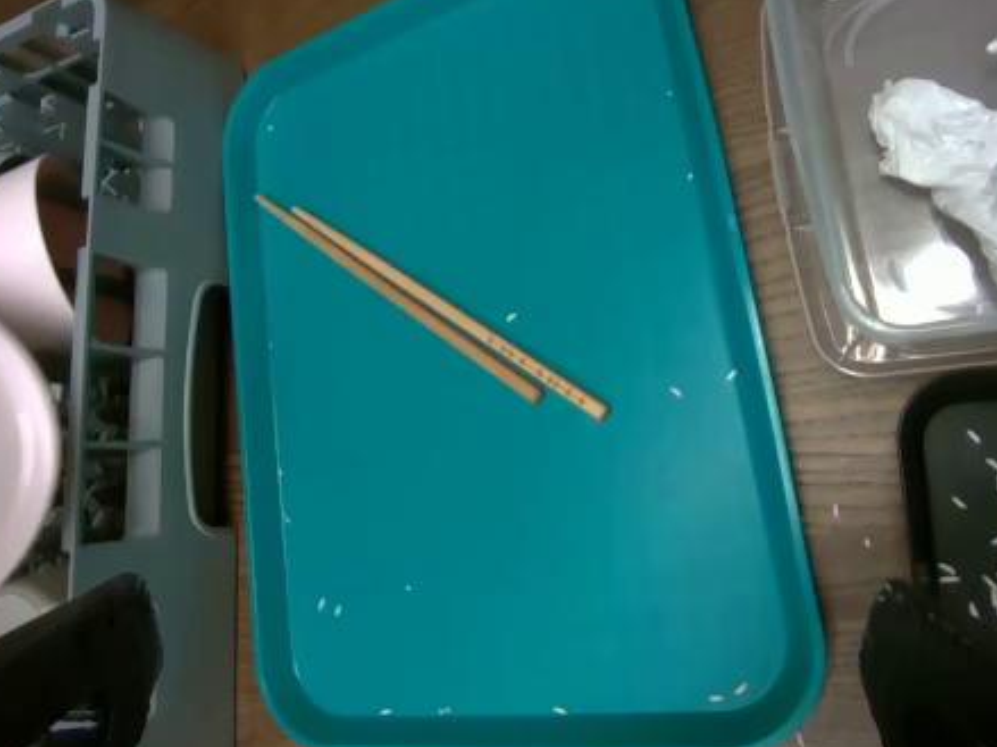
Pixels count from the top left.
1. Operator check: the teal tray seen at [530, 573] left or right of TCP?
right
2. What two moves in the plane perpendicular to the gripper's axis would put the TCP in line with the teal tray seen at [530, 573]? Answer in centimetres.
right 1.0 cm / down 18.0 cm
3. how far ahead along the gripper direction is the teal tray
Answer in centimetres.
roughly 21.1 cm
